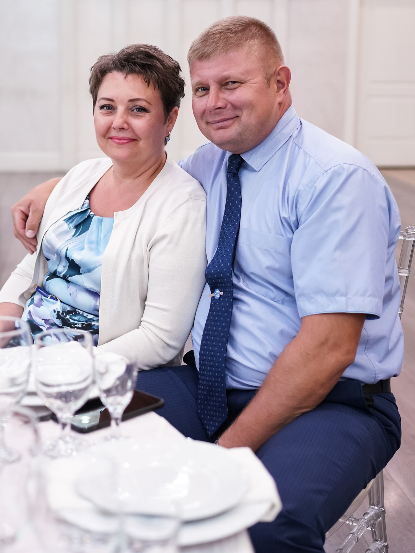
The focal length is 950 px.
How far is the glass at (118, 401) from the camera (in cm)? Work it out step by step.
Endpoints: (115, 353), (118, 438)
True size ≈ 11.4 cm
Size in the image = sqrt((118 - 115)^2 + (438 - 353)^2) = 85 px
Depth = focal length * true size / size in the image = 950 * 11.4 / 85 = 127.4 cm
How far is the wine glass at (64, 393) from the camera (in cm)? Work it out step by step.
Endpoints: (61, 328), (69, 455)
True size ≈ 16.7 cm
Size in the image = sqrt((69 - 61)^2 + (455 - 328)^2) = 127 px
Depth = focal length * true size / size in the image = 950 * 16.7 / 127 = 124.9 cm
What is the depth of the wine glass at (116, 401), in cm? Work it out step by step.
Endpoints: (115, 353), (120, 438)
True size ≈ 11.4 cm
Size in the image = sqrt((120 - 115)^2 + (438 - 353)^2) = 85 px
Depth = focal length * true size / size in the image = 950 * 11.4 / 85 = 127.4 cm
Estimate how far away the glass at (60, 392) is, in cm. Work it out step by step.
Endpoints: (61, 328), (70, 455)
True size ≈ 16.6 cm
Size in the image = sqrt((70 - 61)^2 + (455 - 328)^2) = 127 px
Depth = focal length * true size / size in the image = 950 * 16.6 / 127 = 124.2 cm
